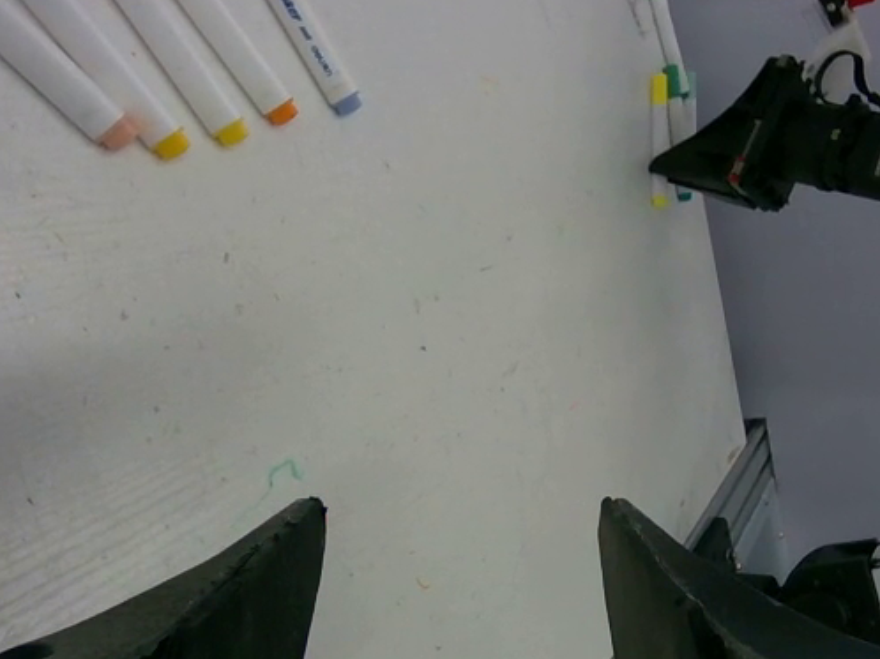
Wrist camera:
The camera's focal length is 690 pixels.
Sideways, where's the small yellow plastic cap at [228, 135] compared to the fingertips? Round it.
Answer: Maybe 9 cm left.
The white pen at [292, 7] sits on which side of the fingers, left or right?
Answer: Left, as far as I can tell.
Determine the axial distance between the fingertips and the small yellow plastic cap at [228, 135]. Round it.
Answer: Estimated 15 cm.
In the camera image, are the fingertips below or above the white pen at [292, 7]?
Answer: In the camera image, the fingertips are below the white pen at [292, 7].
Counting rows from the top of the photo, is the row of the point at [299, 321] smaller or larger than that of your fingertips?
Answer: The row number is smaller for the point at [299, 321].
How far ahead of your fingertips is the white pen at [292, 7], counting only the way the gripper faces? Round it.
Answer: Around 21 cm to go.
